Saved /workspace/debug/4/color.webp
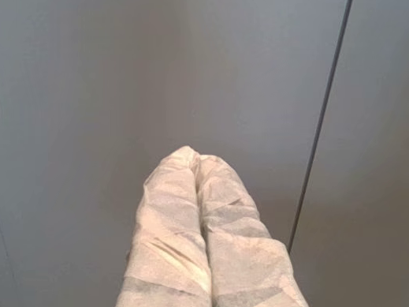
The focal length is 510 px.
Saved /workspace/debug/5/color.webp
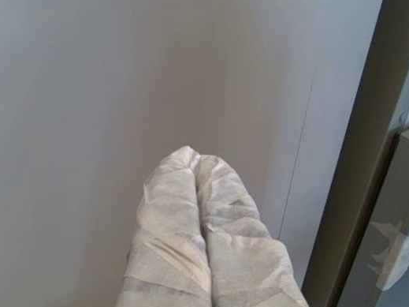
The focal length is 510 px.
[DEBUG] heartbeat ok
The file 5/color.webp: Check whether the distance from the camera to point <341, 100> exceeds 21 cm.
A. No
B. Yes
B.

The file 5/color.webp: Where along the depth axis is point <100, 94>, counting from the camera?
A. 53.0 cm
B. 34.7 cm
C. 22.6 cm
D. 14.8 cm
B.

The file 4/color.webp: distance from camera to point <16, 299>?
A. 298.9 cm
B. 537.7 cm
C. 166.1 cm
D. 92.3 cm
D.

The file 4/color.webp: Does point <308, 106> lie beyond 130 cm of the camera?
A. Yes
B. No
B.

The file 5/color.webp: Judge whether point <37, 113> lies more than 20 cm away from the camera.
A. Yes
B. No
A.

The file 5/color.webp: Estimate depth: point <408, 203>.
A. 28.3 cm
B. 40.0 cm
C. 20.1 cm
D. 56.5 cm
D.

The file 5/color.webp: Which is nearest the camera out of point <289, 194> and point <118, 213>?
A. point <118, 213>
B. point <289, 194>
A.

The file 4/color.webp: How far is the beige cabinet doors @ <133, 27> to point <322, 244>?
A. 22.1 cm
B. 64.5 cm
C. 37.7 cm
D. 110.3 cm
C.

